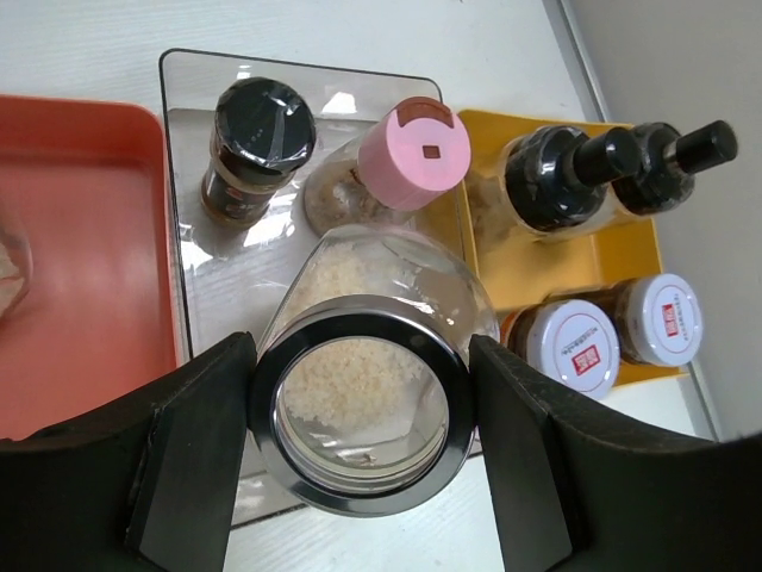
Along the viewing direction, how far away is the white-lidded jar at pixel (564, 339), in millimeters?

Around 256 millimeters

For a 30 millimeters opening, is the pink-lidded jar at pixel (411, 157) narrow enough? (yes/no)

No

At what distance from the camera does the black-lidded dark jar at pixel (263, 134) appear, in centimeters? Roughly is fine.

Around 18 centimeters

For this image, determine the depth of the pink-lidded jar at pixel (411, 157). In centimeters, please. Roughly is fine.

Around 21 centimeters

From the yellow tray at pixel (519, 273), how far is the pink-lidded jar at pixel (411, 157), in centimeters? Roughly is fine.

Around 19 centimeters

